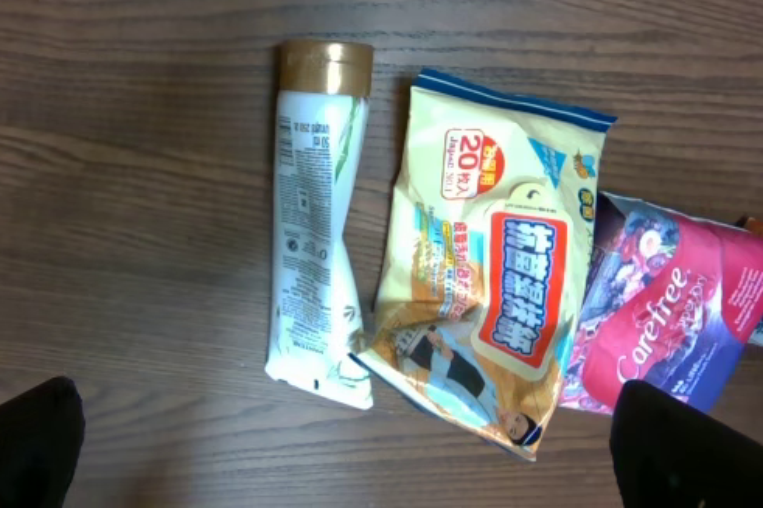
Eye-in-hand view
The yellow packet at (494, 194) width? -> About 112 mm.
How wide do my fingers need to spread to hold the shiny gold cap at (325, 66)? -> I'd estimate 24 mm.
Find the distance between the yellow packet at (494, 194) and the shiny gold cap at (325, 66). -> About 114 mm apart.
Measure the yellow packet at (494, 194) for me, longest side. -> I'd put the yellow packet at (494, 194) at 186 mm.
